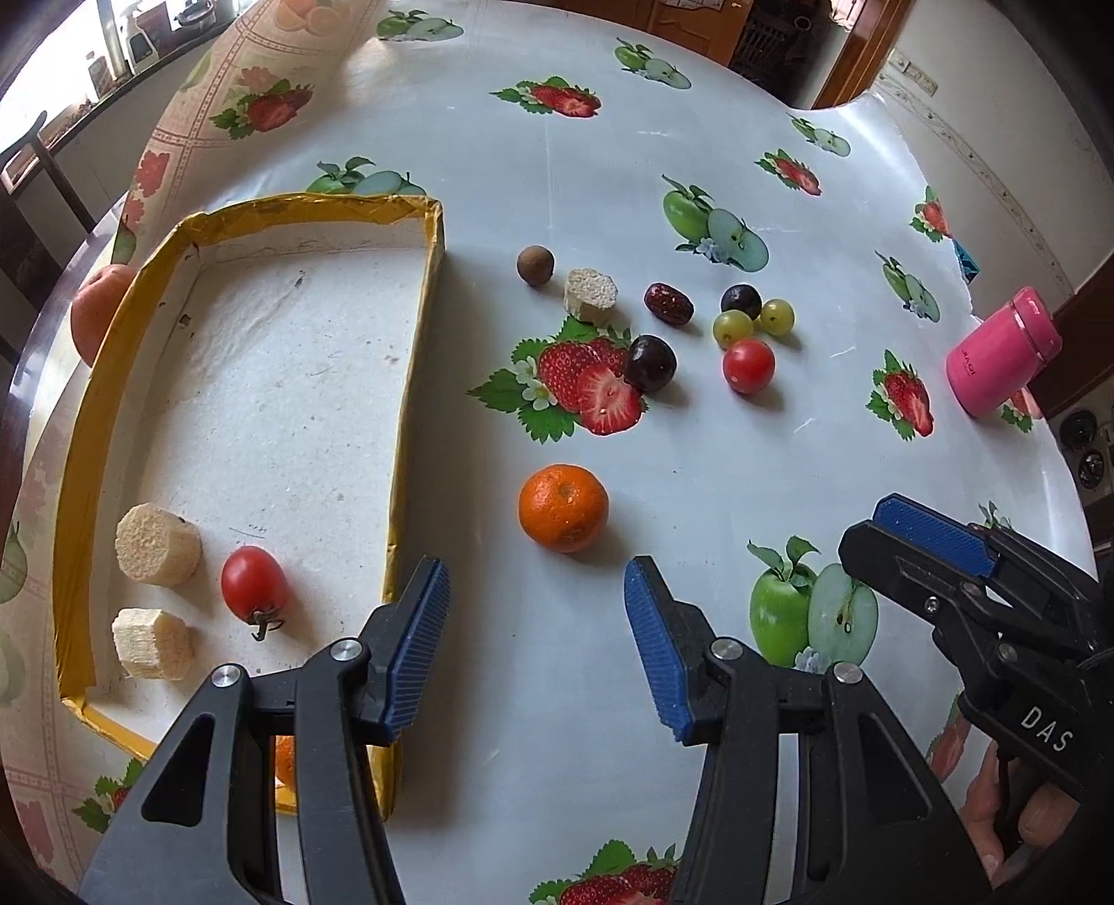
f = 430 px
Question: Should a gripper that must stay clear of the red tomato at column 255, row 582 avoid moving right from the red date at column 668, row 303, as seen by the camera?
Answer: no

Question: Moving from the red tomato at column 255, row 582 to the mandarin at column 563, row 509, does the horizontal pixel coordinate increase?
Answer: yes

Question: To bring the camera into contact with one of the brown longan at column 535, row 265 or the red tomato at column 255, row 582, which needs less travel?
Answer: the red tomato

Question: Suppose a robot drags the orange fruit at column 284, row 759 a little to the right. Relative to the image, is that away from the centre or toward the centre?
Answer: toward the centre

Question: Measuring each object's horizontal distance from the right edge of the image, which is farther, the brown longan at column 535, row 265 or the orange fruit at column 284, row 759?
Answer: the orange fruit

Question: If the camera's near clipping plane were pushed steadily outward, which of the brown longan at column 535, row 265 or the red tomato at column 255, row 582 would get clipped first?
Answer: the red tomato

